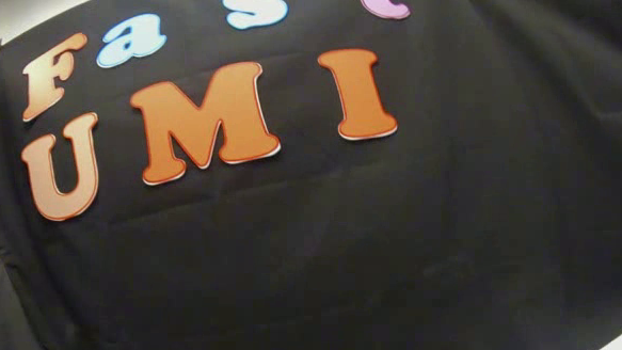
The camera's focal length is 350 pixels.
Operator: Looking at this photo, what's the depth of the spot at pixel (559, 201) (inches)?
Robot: Estimated at 35.9 in.
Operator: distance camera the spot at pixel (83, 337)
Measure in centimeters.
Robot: About 84.9 cm.
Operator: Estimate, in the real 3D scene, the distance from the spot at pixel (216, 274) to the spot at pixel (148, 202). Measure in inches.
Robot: Straight line: 11.7 in.
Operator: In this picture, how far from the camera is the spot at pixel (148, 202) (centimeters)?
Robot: It's 88.6 cm away.
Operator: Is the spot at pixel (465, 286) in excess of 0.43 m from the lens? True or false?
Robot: True
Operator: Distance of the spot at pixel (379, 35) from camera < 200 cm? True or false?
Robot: True
